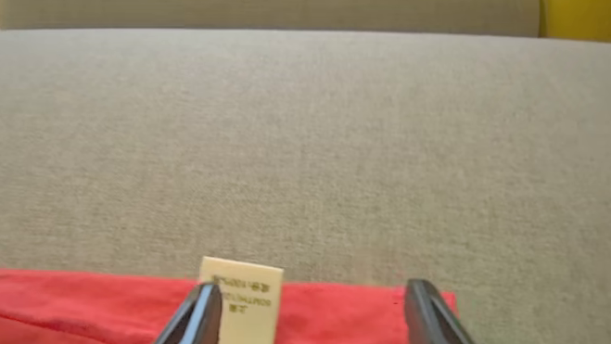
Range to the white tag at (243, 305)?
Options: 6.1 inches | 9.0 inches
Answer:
6.1 inches
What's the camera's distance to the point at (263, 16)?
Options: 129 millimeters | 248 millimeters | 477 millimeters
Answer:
477 millimeters
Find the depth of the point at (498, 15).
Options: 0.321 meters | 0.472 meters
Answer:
0.472 meters
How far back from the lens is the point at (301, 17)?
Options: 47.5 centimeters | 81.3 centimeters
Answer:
47.5 centimeters
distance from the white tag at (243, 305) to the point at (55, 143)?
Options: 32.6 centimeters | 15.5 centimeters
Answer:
15.5 centimeters
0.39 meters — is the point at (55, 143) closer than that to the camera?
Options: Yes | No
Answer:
Yes
